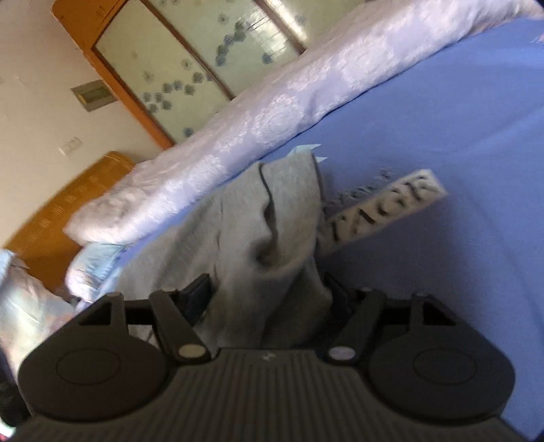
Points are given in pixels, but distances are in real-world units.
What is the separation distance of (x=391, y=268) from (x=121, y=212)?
97.7 centimetres

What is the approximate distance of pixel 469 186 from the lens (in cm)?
14.3

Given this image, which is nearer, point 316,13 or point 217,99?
point 316,13

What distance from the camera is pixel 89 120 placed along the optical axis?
138.9cm

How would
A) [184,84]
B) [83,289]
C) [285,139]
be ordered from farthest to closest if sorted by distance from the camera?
1. [184,84]
2. [83,289]
3. [285,139]

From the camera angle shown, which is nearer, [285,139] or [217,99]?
[285,139]

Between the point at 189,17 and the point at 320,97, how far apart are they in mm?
1674

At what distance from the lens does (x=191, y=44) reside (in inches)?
58.08

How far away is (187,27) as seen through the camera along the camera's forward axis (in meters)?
1.387

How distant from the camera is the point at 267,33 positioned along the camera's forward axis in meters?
1.395

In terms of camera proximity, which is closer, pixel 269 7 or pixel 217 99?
pixel 269 7

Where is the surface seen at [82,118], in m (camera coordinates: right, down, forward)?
(-1.341, -0.734, 1.338)

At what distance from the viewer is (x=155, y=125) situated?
6.176ft

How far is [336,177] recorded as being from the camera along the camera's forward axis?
0.275 metres

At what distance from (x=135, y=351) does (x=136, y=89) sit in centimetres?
227.8

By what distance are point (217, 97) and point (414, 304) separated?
1.977m

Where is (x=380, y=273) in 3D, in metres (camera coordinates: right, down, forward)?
(0.073, 0.035, 0.152)

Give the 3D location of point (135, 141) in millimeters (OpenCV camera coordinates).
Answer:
(-1059, -623, 1736)

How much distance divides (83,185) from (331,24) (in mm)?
1864

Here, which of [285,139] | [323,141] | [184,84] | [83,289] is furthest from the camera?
[184,84]

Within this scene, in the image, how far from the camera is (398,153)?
230 millimetres

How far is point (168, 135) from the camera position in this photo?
1959 millimetres

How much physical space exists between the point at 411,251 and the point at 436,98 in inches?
9.23
